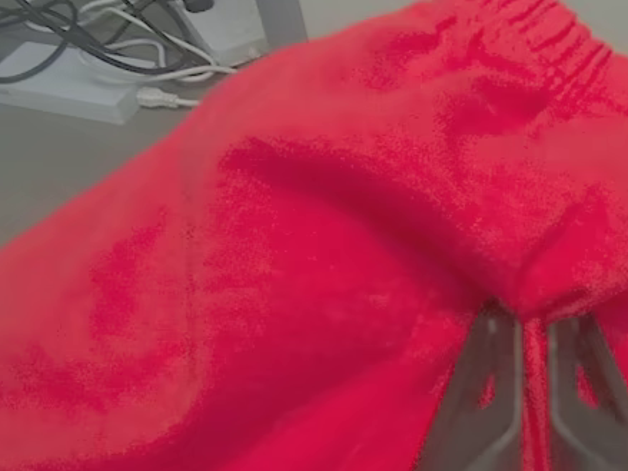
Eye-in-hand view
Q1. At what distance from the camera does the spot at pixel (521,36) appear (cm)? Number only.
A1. 12.3

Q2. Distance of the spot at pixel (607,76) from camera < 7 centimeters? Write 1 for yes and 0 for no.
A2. 0

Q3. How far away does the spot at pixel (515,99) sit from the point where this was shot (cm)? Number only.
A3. 11.6

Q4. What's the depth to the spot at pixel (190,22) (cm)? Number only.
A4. 104.5

